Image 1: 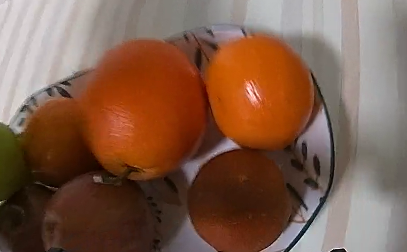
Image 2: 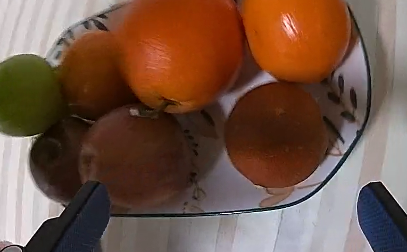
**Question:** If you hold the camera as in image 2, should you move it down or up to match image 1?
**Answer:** up

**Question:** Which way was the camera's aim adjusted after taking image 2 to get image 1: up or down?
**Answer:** up

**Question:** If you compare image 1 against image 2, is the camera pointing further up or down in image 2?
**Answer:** down

